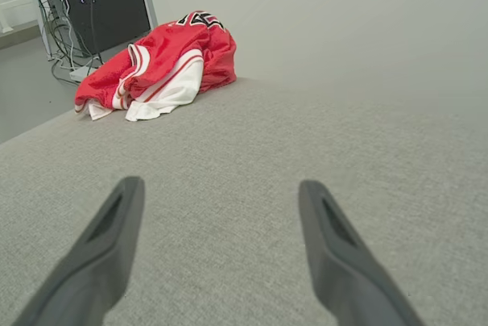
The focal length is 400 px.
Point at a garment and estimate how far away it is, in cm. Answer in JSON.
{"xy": [168, 67], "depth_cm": 46.6}
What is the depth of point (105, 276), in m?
0.080
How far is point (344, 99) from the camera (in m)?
0.429
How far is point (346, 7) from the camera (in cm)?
67.2
